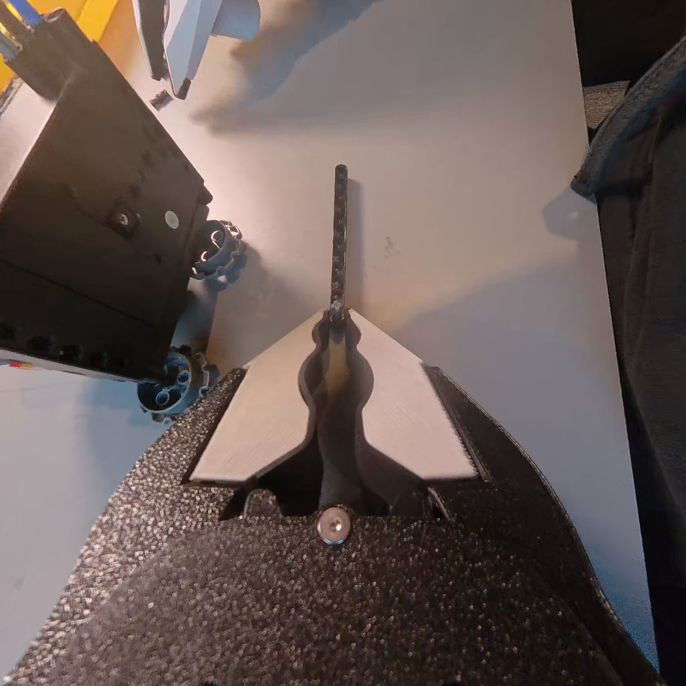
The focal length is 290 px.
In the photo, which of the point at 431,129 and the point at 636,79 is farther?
the point at 636,79

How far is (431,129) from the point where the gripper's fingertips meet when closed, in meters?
0.13

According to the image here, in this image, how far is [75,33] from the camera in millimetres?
91

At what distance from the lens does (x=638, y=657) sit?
0.04 meters

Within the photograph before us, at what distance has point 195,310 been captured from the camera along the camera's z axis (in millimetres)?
175

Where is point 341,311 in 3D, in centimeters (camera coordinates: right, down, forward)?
(-0.1, -1.7, 15.0)

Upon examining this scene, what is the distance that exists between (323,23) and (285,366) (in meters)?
0.28

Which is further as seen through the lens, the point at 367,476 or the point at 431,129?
the point at 431,129

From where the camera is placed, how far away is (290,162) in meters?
0.19

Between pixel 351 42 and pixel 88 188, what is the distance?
219mm

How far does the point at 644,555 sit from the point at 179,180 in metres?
0.26

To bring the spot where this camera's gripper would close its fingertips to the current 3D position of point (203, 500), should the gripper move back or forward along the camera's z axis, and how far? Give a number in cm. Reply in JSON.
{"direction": "back", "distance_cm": 9.3}

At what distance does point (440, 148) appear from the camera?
0.17 metres

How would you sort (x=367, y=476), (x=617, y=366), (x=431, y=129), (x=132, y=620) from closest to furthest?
(x=132, y=620), (x=367, y=476), (x=617, y=366), (x=431, y=129)

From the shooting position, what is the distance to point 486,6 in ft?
0.63

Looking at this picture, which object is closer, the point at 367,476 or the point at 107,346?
the point at 367,476

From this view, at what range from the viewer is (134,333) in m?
0.11

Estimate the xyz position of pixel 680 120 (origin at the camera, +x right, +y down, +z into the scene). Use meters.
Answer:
(0.134, -0.088, 0.114)

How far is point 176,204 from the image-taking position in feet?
0.43

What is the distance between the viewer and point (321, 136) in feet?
0.63

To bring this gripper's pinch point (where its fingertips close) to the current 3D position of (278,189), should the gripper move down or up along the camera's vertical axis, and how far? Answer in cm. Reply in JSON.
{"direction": "up", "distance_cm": 8.5}

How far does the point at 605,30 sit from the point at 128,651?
0.44 metres

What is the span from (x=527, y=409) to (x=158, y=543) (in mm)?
141

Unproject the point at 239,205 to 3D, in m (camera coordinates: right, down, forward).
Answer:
(-0.068, -0.090, 0.189)

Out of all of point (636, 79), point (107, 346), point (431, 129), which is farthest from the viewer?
point (636, 79)

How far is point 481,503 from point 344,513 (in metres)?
0.03

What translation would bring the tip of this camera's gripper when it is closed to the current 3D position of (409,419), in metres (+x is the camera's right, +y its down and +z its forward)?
(0.018, 0.035, -0.075)
